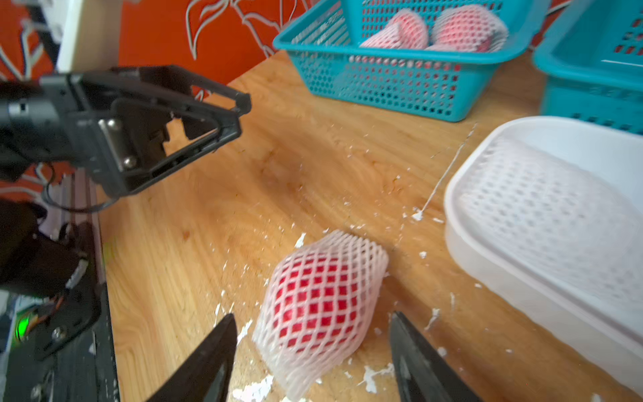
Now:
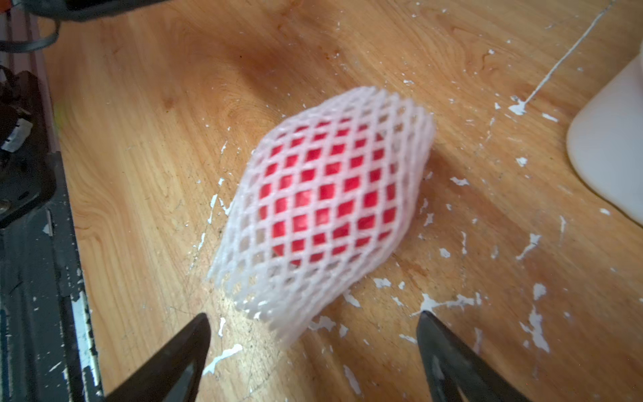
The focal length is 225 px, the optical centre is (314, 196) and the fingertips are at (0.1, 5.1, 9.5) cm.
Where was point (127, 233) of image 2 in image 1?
[153, 344]
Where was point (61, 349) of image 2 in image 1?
out of view
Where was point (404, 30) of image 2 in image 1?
[343, 167]
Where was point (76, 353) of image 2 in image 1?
out of view
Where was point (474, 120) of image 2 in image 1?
[390, 227]
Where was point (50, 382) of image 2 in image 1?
out of view
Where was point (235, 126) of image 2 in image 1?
[233, 248]
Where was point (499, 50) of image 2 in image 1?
[403, 175]
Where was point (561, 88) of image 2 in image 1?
[443, 198]
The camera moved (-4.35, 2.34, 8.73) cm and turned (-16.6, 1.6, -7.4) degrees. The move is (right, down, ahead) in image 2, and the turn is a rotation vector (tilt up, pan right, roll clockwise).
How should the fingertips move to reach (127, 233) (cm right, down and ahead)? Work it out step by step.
Match in image 1: (153, 344)
Lens distortion: small
Corrected for the turn = (153, 344) rotated by (16.6, -1.6, 7.4) degrees = (151, 247)
Shift in x = 151 − 127 = 24 px
Pixels from centre = 151 − 314 = -163 px
Depth = (focal length × move right − pixels from centre × move ahead) / shift = (225 × (-4.35) − (-163) × 8.73) / 24 = (-978.75 − (-1422.99)) / 24 = 444.24 / 24 = 18.5 cm
Right of the camera = (x − centre x) × depth / focal length = (127 − 314) × 18.5 / 225 = -15.4 cm
Down from the camera = (y − centre y) × depth / focal length = (233 − 196) × 18.5 / 225 = 3.0 cm
Offset = (right, down, depth) − fingertips = (-15.4, 3.0, 18.5) − (0.1, 5.1, 9.5) = (-15.5, -2.1, 9.0) cm
Would closing now pinch that exact spot? no
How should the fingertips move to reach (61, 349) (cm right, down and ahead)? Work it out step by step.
Match in image 1: out of view, so can't triangulate
Depth ≈ 16.0 cm
Right of the camera ≈ -18.0 cm
Down from the camera ≈ 10.2 cm
Offset = (right, down, depth) − fingertips = (-18.0, 10.2, 16.0) − (0.1, 5.1, 9.5) = (-18.1, 5.1, 6.5) cm
Would closing now pinch that exact spot? no
